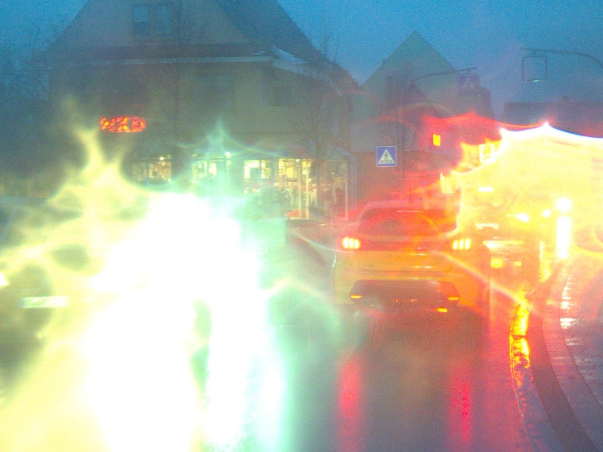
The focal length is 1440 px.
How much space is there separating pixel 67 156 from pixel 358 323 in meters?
25.0

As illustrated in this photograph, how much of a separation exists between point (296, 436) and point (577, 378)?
12.0ft

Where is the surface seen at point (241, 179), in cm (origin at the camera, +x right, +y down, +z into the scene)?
(-253, -194, 6046)

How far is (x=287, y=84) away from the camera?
64.2 m

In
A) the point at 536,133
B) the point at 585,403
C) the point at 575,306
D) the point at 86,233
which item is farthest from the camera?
the point at 536,133

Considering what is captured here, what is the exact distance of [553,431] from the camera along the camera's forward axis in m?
9.38

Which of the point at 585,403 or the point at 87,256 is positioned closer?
the point at 585,403

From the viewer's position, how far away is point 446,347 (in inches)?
614

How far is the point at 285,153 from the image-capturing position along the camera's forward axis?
59719 mm

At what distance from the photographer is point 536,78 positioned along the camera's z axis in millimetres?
45747

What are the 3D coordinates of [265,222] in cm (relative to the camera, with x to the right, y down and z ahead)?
(-84, -10, 3354)

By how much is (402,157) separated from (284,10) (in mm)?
20560

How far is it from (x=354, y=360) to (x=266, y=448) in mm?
7107

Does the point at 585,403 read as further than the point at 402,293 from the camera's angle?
No

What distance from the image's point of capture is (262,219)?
33.5 m

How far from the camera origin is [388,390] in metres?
15.7

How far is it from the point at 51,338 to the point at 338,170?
38787mm

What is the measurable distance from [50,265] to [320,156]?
38680mm

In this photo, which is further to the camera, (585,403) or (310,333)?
(310,333)

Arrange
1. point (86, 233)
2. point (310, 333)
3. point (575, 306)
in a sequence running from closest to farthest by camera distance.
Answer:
point (310, 333) < point (86, 233) < point (575, 306)

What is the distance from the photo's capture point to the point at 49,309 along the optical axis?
15.1 meters

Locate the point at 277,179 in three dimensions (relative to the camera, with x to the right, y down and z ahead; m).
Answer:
(-1.00, -1.91, 59.71)

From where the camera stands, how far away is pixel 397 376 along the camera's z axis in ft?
51.5
